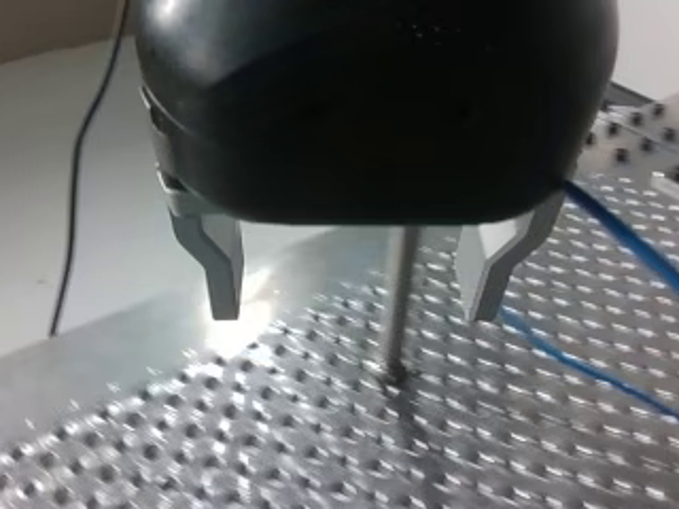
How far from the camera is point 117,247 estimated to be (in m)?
1.521

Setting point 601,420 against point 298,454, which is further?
point 601,420

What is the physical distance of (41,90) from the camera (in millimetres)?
2199

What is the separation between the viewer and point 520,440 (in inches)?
11.71

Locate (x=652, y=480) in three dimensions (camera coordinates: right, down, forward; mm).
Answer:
(134, 97, 283)

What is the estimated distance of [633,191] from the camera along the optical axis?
46.2 centimetres

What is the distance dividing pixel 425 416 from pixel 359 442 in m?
0.035

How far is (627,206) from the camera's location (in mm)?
447

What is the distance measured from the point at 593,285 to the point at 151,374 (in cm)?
25.3

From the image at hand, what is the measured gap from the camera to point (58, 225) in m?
1.622

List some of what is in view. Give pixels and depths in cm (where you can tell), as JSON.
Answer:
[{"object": "cable", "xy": [656, 264]}, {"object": "plain metal post", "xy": [397, 308], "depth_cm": 29.2}]

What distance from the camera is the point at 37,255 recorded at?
1.528m

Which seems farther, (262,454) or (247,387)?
(247,387)

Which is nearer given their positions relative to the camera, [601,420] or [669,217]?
[601,420]

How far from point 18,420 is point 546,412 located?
247 millimetres

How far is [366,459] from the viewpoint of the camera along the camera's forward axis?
0.284 metres

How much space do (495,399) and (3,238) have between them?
5.133ft

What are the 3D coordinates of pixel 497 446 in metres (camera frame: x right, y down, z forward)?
(0.071, 0.087, 0.293)
